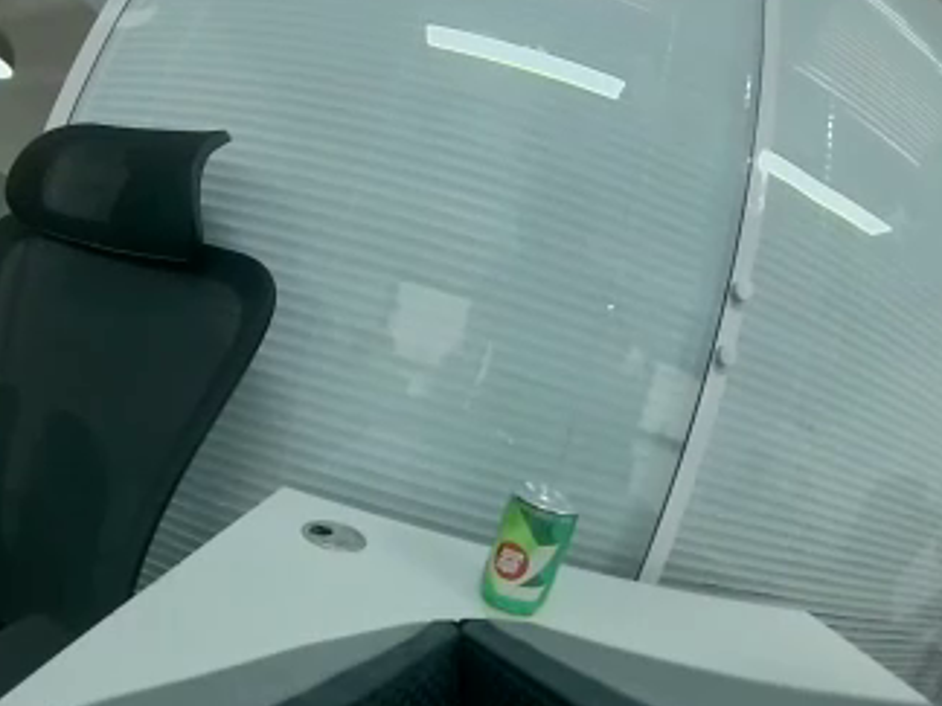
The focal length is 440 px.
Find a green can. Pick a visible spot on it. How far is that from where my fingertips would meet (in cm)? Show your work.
Where the fingertips would meet: at (494, 614), depth ≈ 11.0 cm
Green can: at (536, 533), depth ≈ 36.3 cm
Forward = object depth - fingertip depth = 36.3 - 11.0 = 25.3 cm
Right of the fingertips ≈ 5.4 cm
Down from the fingertips ≈ 4.9 cm
Straight-line distance = sqrt(forward^2 + right^2 + down^2) = sqrt(25.3^2 + 5.4^2 + 4.9^2) = 26.3 cm
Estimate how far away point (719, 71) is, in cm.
53.0
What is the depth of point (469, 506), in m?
0.590
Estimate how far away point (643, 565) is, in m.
0.589
